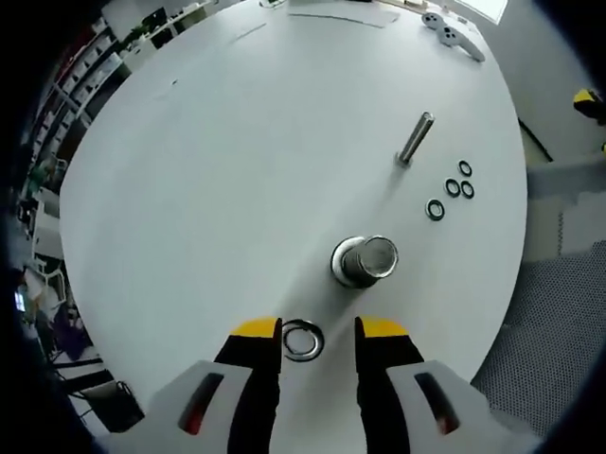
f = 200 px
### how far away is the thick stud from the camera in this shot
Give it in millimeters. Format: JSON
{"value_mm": 81}

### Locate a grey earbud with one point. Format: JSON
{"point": null}

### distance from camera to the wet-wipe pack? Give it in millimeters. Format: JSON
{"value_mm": null}

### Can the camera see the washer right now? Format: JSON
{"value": true}

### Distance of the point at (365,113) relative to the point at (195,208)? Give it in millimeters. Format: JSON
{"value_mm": 191}

